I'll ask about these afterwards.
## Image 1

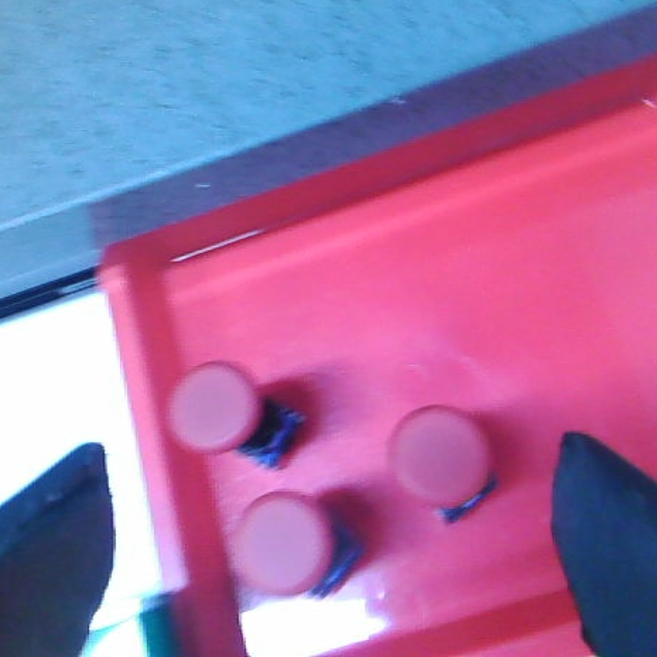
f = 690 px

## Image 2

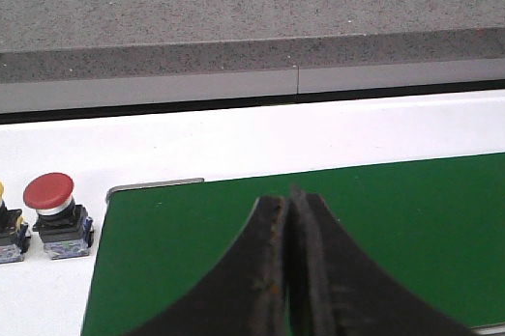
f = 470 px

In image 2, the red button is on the left.
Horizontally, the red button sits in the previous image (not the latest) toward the left.
